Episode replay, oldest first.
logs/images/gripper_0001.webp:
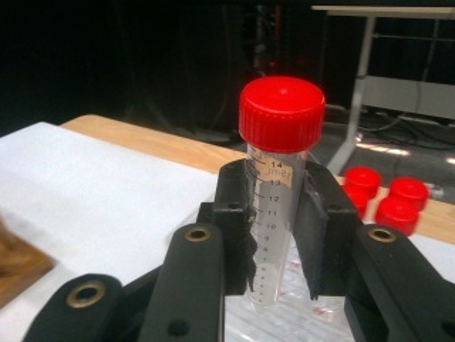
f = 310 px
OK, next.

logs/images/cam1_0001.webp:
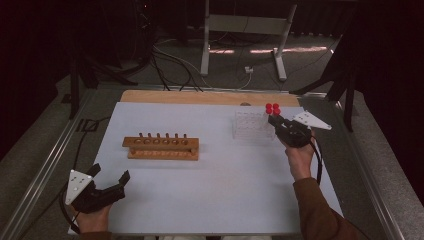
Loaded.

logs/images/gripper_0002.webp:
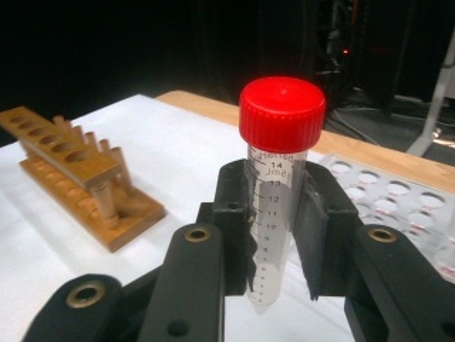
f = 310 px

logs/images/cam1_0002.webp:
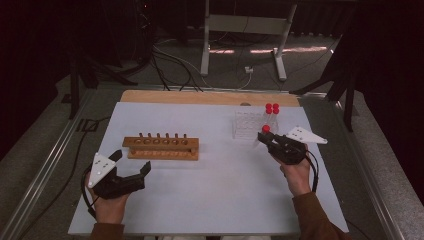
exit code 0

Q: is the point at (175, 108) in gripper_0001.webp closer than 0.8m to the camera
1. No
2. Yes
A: 1.
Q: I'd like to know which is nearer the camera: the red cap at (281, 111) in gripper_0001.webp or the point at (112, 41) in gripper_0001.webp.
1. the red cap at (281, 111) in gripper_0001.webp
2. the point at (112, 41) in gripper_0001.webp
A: 1.
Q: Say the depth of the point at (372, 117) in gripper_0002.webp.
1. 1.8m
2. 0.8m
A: 1.
